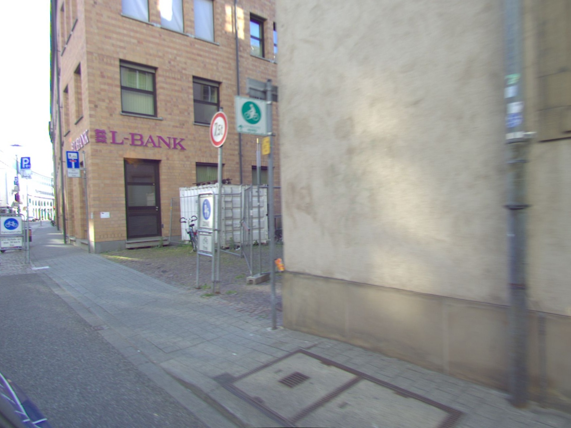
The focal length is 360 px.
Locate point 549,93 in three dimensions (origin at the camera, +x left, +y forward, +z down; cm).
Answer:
(-176, 234, -79)

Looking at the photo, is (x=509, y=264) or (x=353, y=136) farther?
(x=353, y=136)

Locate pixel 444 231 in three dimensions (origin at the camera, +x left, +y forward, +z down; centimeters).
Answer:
(-131, 291, 14)

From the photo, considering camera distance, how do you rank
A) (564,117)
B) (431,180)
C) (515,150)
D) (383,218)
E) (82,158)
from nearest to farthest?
(564,117) → (515,150) → (431,180) → (383,218) → (82,158)

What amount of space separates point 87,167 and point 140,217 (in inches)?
104

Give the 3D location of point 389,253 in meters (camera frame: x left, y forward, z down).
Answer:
(-0.97, 3.29, 0.36)

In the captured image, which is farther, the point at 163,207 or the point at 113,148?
the point at 163,207

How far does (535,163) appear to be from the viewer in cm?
231

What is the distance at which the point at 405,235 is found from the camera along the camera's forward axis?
3165 millimetres

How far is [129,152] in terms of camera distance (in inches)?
555

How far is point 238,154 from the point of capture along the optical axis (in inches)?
681

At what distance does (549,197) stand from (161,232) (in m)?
14.7

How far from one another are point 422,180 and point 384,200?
406 mm

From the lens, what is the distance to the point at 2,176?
254 ft

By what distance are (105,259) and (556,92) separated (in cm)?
1313

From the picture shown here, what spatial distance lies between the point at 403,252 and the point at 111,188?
13081 mm

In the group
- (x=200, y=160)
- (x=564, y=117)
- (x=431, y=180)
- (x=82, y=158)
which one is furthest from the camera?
(x=200, y=160)

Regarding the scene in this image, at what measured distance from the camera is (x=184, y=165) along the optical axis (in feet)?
51.0

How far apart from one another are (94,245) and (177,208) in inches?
135

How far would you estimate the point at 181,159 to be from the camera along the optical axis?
15.4 metres

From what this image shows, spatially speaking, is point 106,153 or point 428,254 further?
point 106,153

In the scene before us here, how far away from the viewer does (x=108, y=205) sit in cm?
1364

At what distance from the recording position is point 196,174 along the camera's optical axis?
51.9ft
